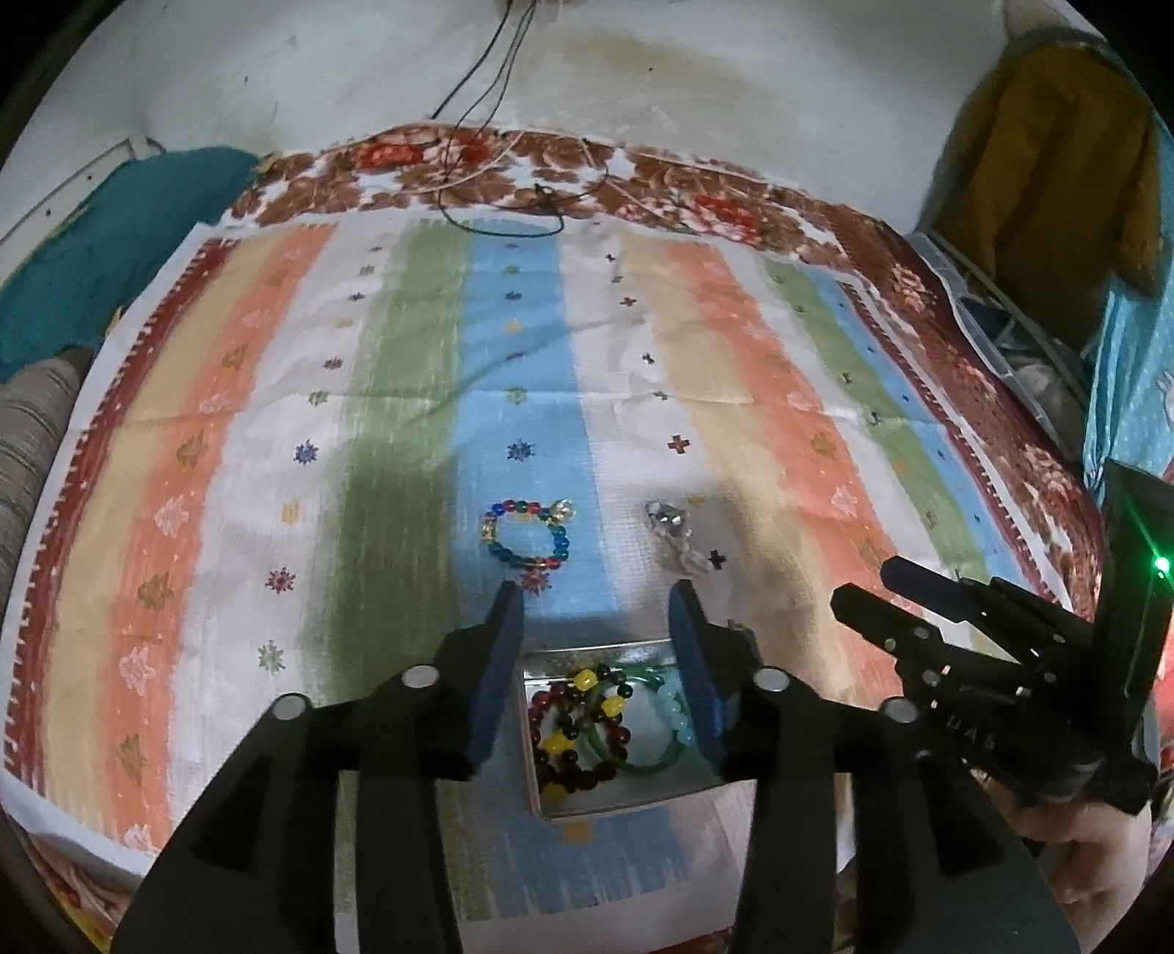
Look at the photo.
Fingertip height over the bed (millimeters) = 170
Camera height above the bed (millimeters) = 295
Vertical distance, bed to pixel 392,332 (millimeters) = 0
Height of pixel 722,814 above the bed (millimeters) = 16
